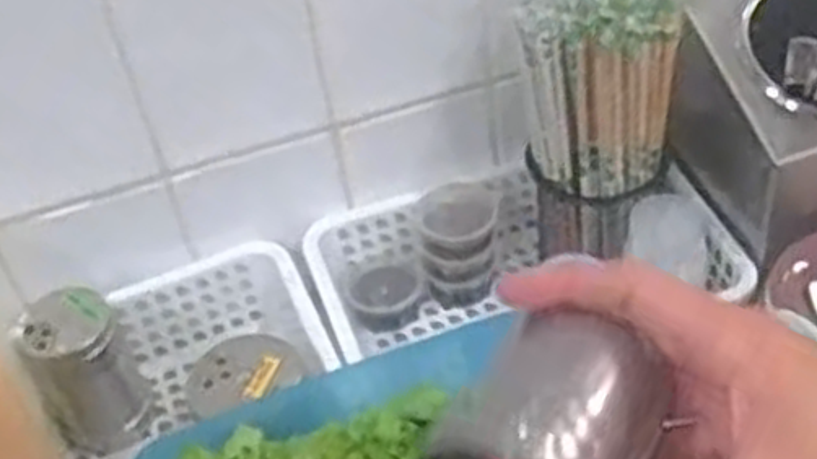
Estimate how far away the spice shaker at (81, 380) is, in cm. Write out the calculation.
Edges: (48, 292), (127, 447)
True span: about 10.1 cm
Span in the image = sqrt((127 - 48)^2 + (447 - 292)^2) = 174 px
Focal length: about 1150 px
Distance from the camera = focal length * true span / span in the image = 1150 * 10.1 / 174 = 66.8 cm
